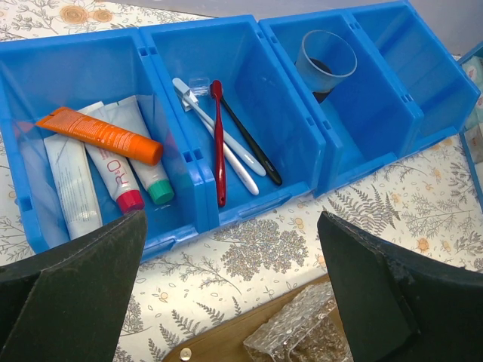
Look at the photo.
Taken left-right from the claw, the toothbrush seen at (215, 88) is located 0.029 m to the left.
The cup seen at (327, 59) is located 0.431 m from the end effector's fingertips.
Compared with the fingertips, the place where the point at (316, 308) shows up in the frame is lower.
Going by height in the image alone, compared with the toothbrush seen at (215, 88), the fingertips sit lower.
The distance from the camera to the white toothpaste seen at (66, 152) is 0.349 m.
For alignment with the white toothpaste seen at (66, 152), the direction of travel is left.
